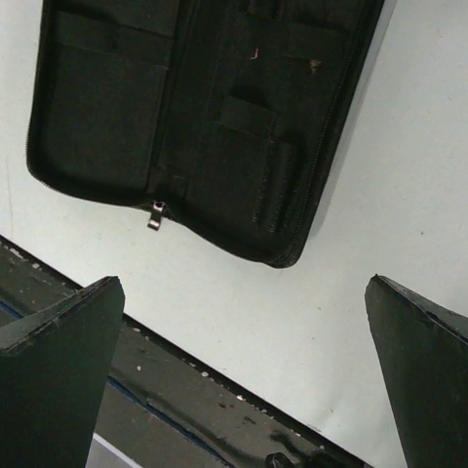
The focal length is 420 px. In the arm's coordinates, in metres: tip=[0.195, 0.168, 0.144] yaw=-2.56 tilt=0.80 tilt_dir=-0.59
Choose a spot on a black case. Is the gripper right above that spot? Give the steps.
Black case: pixel (194, 90)
Spot straight below the gripper: (322, 231)
Offset right in the picture ≈ -0.084 m
Offset up in the picture ≈ 0.090 m
Picture right, in the arm's axes = (cos(yaw), sin(yaw)) = (cos(-2.56), sin(-2.56)) = (-0.836, -0.549)
Picture up, in the arm's axes = (-sin(yaw), cos(yaw)) = (0.549, -0.836)
Move = offset right × picture right + offset up × picture up = -0.084 × (-0.836, -0.549) + 0.090 × (0.549, -0.836) = (0.120, -0.029) m
Goal = tip + move = (0.195, 0.168) + (0.120, -0.029) = (0.315, 0.139) m
Distance to move = √(0.120² + (-0.029)²) = 0.123 m
Lined up (within 0.02 m)? 0.123 ≥ 0.02, so no
